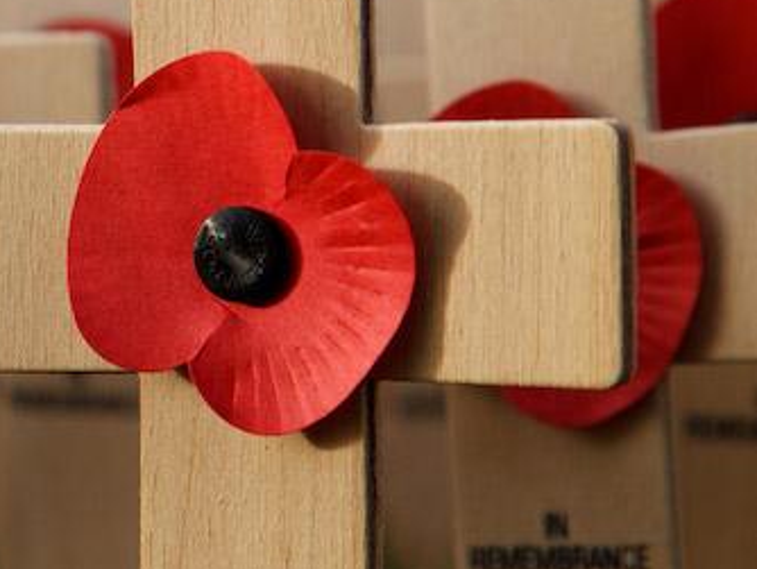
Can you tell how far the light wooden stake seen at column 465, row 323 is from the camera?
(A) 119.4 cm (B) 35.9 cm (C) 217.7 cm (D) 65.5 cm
B
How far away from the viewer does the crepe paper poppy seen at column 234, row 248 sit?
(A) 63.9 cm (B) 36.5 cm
B
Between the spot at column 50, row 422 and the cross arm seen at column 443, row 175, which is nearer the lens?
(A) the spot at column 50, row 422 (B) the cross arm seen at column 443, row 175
B
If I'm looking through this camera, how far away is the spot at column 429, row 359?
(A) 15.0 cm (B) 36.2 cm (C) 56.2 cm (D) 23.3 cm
B
